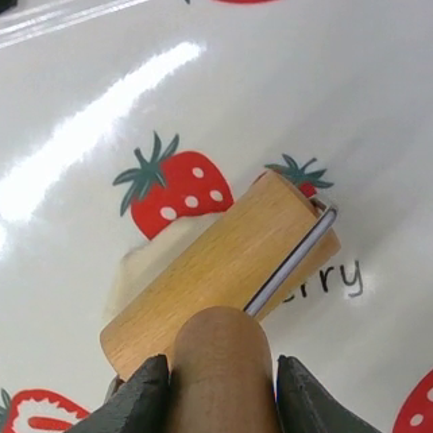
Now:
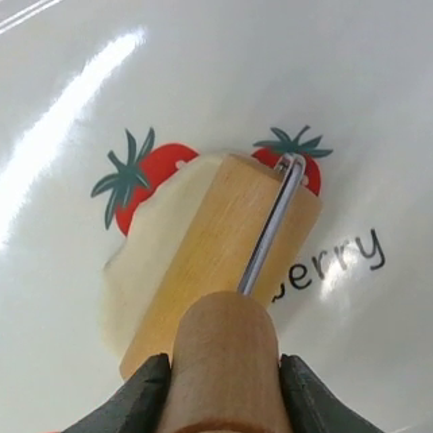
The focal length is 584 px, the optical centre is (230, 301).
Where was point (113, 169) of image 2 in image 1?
[137, 164]
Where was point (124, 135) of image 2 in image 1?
[152, 136]
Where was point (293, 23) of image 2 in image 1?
[318, 67]
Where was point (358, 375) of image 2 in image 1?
hidden
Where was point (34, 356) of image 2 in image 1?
[36, 317]
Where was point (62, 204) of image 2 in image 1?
[87, 187]
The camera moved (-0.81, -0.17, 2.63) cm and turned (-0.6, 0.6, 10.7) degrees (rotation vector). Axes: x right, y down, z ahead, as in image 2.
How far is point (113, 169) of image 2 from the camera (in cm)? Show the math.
Match in image 1: (137, 164)
Lens distortion: small
Corrected for the turn = (137, 164) rotated by (0.6, -0.6, -10.7) degrees = (106, 178)
Parallax in y = 178 - 169 = 9 px, too small to triangulate
Depth by eye: about 23.8 cm
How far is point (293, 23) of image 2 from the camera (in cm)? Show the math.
Match in image 1: (318, 67)
Lens distortion: small
Corrected for the turn = (318, 67) rotated by (0.6, -0.6, -10.7) degrees = (267, 48)
Parallax in x = 267 - 293 = -26 px
Pixels from centre = 267 - 230 = 37 px
Depth = (focal length * move right - pixels from centre * move ahead) / parallax = (584 * (-0.81) - 37 * 2.63) / (-26) = (-473.04 - 97.31) / (-26) = -570.35 / (-26) = 21.9 cm
